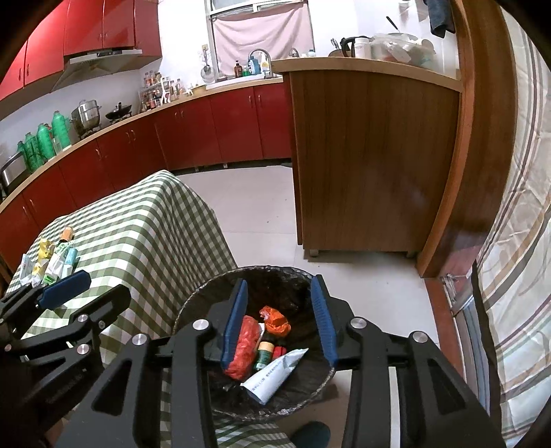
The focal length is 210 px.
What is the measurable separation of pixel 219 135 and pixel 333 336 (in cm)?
190.0

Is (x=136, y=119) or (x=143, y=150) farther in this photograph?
(x=143, y=150)

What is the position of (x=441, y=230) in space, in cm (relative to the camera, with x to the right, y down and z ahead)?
(58.6, -0.6, 60.0)

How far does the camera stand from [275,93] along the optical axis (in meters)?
1.388

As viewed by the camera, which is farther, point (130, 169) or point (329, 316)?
point (130, 169)

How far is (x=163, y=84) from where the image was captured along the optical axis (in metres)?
1.655

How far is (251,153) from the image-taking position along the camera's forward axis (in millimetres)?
1759

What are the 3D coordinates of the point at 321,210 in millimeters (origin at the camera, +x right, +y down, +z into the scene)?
(150, -77, 741)

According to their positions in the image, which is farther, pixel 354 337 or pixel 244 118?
pixel 244 118

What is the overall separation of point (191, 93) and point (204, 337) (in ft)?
7.951

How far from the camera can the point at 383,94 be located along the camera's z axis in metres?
0.443

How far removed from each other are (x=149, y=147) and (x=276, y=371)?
82.20 inches

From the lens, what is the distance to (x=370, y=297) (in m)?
0.730

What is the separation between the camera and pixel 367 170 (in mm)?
607

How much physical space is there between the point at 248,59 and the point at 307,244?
2.019m

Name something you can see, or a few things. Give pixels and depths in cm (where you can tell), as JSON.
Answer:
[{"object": "striped curtain", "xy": [517, 241]}, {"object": "white tube", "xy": [276, 376], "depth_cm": 22.0}, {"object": "small bottle", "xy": [265, 353], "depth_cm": 26.9}, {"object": "bin", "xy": [207, 296], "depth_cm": 29.6}, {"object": "red bag", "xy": [246, 345], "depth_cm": 26.9}, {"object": "orange bag", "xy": [276, 319], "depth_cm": 30.9}]

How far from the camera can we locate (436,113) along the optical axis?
422mm

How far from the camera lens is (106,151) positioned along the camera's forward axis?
1.124 meters
